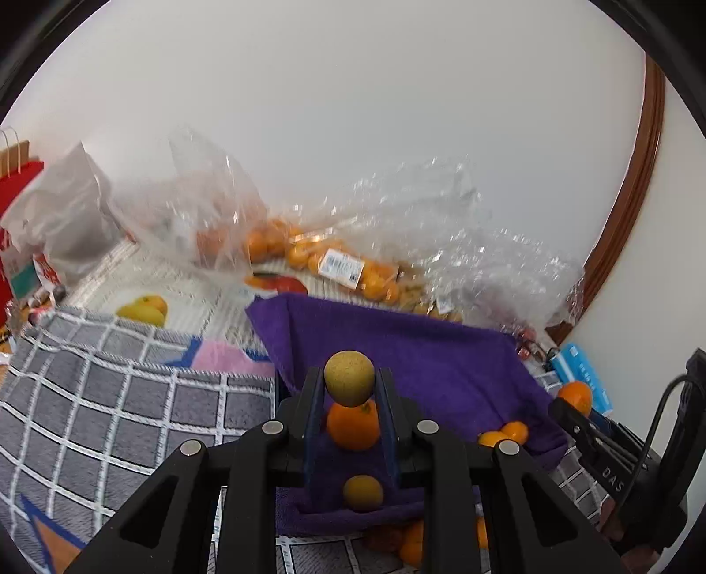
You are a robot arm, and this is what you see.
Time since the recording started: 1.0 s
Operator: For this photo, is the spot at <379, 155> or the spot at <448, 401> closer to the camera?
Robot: The spot at <448, 401>
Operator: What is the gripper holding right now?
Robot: A round, yellowish-brown fruit-like object
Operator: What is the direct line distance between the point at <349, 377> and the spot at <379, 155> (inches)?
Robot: 14.3 inches
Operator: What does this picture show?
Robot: It shows a black two-fingered gripper above a purple cloth with orange fruits around it and plastic bags behind.
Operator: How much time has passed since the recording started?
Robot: 1.0 s has passed since the recording started.
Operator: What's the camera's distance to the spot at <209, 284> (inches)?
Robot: 11.0 inches
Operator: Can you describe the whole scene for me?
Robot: A black gripper reaches over a surface covered with a grey and white checked cloth, where a purple cloth and several orange fruits are laid out. Behind them are clear plastic bags, some with orange fruits inside, against a pale wall. A blue packet lies on the right and more bags sit on the left.
